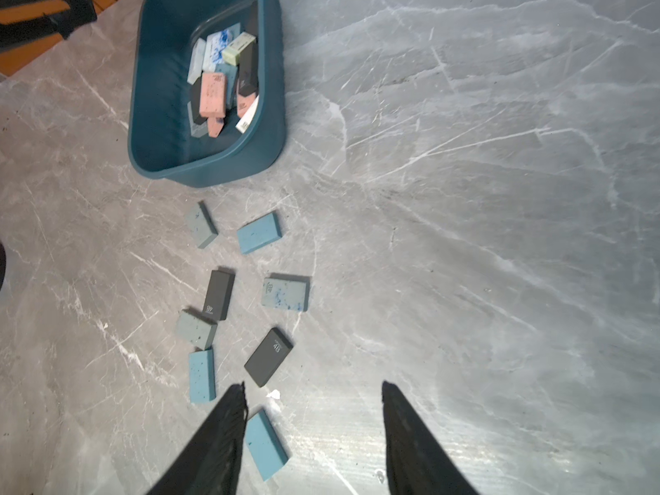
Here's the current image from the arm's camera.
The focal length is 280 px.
> Where do I need to move, side to side and up and down, to be pointing at the blue eraser at (265, 447)?
1.7 in left, 6.6 in down.
> Compute the distance along the gripper's forward axis from the finger tips to the grey eraser at (199, 222).
8.7 in.
> Is the grey eraser at (199, 222) right of the gripper or left of it?
Left.
